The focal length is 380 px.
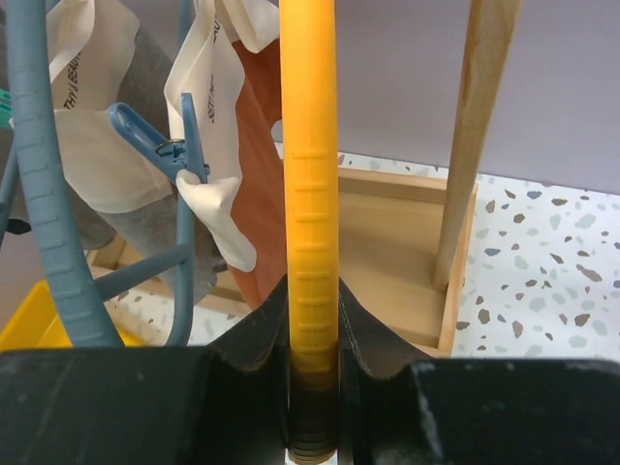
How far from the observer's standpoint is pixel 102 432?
0.030 metres

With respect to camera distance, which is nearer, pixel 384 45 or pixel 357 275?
pixel 384 45

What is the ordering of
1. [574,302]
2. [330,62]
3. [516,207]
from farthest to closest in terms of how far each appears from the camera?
[516,207]
[574,302]
[330,62]

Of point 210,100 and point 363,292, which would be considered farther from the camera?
point 363,292

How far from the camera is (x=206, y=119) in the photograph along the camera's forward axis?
0.607 ft

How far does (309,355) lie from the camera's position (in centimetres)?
9.2

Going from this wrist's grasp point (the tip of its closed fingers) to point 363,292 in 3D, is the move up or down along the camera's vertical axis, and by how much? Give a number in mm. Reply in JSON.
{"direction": "down", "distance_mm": 57}

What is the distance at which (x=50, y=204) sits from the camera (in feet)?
0.358

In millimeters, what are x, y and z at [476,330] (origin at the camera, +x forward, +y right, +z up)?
(486, 203, -118)

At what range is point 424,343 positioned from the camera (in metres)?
0.489

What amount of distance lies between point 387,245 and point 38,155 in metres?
0.476

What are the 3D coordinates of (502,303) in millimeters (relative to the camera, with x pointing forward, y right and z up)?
(489, 238, -84)

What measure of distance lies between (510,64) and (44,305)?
74.4 cm

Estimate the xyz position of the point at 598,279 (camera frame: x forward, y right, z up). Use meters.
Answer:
(0.472, 0.351, -0.052)

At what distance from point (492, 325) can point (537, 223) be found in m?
0.154

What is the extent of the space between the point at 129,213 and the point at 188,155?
13.8cm

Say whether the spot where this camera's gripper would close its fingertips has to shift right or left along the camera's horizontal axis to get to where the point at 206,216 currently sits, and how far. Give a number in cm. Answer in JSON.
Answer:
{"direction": "left", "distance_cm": 4.6}

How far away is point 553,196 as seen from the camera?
1.712 ft

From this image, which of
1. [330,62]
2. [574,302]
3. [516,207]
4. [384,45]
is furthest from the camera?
[516,207]

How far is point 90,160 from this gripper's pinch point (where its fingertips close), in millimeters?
186

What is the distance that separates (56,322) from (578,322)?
787 mm

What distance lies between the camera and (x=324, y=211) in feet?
0.280

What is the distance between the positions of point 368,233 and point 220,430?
526mm

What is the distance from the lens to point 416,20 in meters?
0.365

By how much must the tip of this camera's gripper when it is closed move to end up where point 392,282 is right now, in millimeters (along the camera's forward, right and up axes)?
(378, 105, -43)

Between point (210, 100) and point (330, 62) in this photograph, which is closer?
point (330, 62)

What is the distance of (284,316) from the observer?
0.100m
